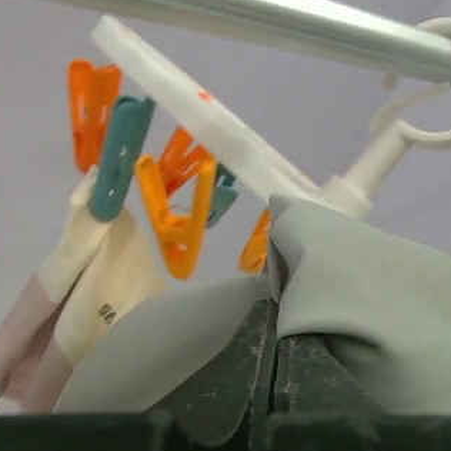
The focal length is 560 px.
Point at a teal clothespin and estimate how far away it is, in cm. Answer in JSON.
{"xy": [132, 116], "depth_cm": 23.0}
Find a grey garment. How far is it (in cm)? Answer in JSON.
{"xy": [401, 314], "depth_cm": 12.8}
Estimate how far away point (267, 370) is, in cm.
9.6
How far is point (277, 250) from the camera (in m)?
0.139
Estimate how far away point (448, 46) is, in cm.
22.7
